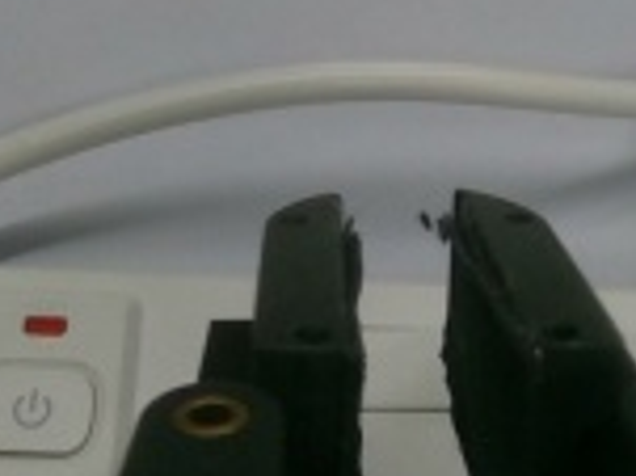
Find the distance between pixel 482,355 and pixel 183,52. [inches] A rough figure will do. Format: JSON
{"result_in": 5}
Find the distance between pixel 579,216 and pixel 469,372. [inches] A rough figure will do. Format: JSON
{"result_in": 4}
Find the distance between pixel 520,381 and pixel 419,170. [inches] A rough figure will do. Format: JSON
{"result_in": 5}
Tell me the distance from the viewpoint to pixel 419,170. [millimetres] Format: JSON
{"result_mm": 196}
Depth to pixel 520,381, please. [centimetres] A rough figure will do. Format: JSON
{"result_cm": 8}
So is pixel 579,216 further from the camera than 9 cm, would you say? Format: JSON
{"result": true}
